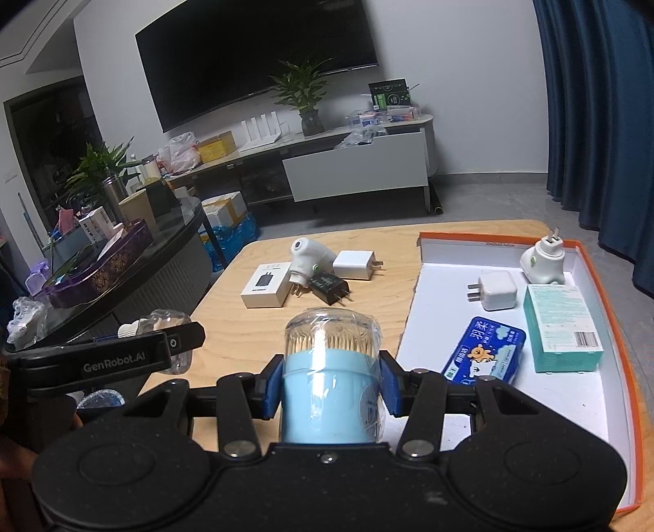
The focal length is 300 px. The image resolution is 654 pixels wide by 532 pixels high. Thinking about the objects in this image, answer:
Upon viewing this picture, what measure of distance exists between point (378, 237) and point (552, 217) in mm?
1181

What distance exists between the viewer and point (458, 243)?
0.373 meters

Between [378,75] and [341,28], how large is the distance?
332 mm

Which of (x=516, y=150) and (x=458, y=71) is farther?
(x=516, y=150)

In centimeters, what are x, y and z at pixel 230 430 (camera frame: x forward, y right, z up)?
(6.4, -2.3, -3.3)

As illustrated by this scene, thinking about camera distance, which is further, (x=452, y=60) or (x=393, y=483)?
(x=452, y=60)

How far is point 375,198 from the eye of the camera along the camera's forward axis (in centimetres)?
168.0

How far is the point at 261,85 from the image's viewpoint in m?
1.381

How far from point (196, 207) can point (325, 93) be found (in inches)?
44.13

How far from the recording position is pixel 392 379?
0.106 metres

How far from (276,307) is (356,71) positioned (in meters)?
1.527

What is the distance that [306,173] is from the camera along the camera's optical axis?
50.54 inches

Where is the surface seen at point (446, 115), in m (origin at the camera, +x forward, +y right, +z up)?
(1.377, 0.641, 0.947)

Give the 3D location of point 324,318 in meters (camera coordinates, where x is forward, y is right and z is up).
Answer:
(0.119, -0.002, -0.011)

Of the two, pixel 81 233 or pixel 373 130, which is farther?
pixel 373 130

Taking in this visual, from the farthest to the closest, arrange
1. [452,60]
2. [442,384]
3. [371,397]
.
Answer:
1. [452,60]
2. [371,397]
3. [442,384]

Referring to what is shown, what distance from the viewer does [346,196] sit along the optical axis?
180.6 centimetres

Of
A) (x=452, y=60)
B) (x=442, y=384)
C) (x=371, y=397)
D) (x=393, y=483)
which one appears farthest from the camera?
(x=452, y=60)

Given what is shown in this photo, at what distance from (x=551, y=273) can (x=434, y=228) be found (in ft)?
0.779

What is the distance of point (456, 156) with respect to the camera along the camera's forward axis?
1.509m

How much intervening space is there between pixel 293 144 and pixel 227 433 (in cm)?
146.2

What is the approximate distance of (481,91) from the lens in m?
1.226

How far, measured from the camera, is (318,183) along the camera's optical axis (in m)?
1.301
